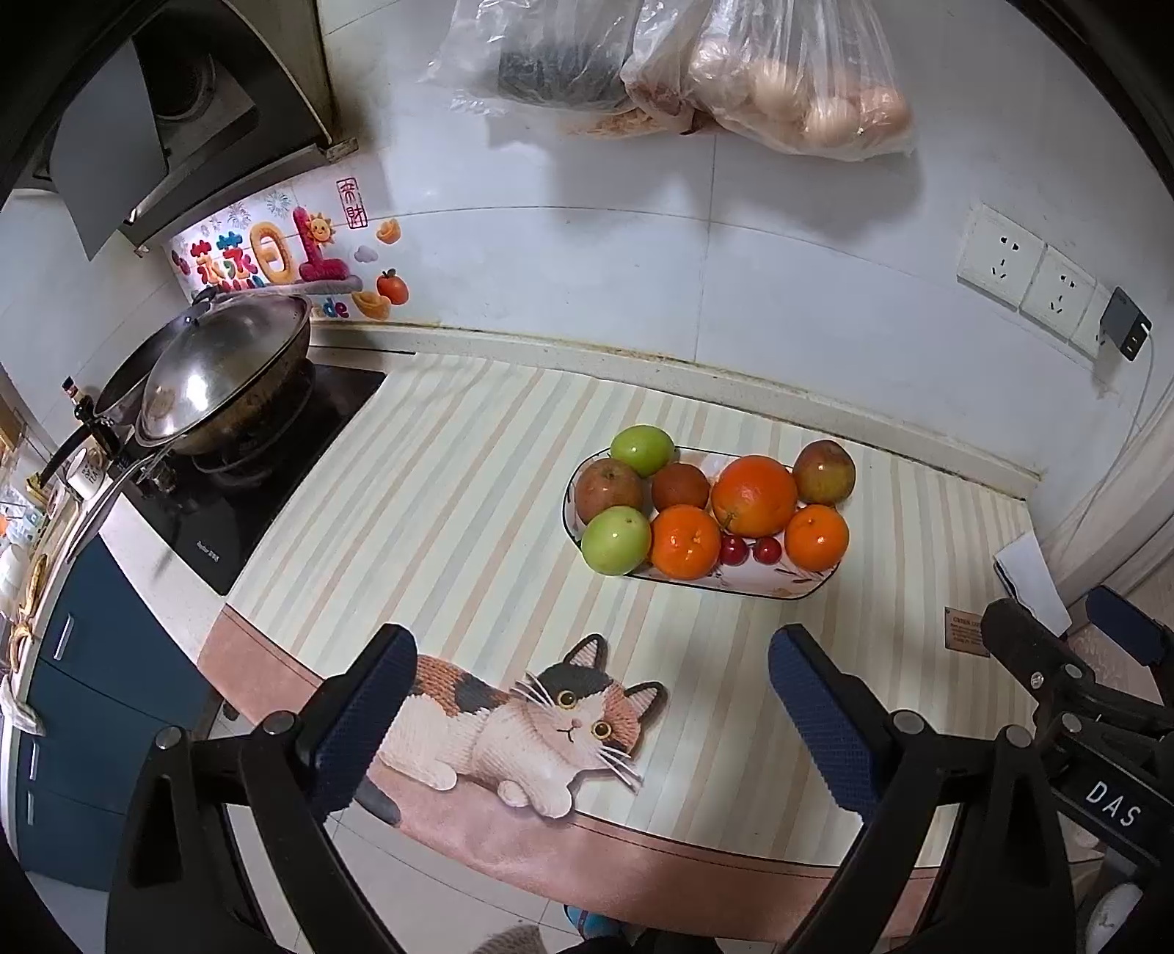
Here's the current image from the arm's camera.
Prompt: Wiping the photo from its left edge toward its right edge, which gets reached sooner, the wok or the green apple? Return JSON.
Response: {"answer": "the wok"}

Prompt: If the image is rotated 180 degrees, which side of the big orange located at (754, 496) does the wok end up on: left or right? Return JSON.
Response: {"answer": "right"}

